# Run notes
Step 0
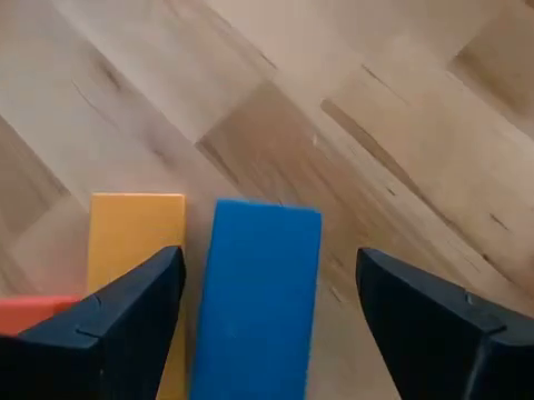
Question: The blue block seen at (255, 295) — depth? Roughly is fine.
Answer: 95 millimetres

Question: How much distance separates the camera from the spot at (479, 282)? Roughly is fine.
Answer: 127 millimetres

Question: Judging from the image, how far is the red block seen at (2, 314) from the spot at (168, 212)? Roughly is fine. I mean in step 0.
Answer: 53 millimetres

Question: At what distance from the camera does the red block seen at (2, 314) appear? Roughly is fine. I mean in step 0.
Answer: 93 millimetres

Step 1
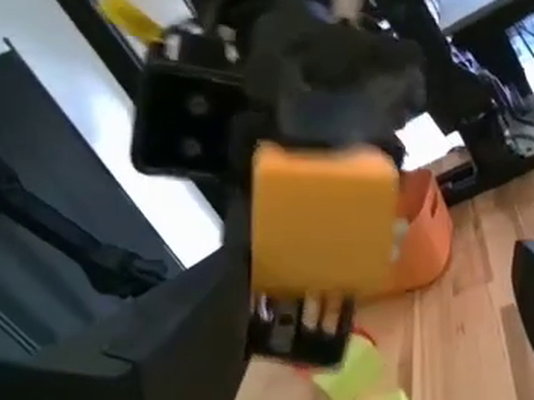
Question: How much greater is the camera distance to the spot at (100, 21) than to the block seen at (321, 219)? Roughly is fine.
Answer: 540 millimetres

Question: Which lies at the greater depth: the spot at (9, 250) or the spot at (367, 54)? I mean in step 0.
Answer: The spot at (367, 54)

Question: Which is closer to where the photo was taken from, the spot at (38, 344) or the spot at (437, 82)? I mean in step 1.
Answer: The spot at (437, 82)

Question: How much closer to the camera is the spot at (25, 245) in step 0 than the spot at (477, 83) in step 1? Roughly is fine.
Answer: 409 millimetres

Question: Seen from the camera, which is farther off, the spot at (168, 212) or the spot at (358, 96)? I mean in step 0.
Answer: The spot at (358, 96)

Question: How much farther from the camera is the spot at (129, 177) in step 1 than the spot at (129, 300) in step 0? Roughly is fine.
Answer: 2731 millimetres

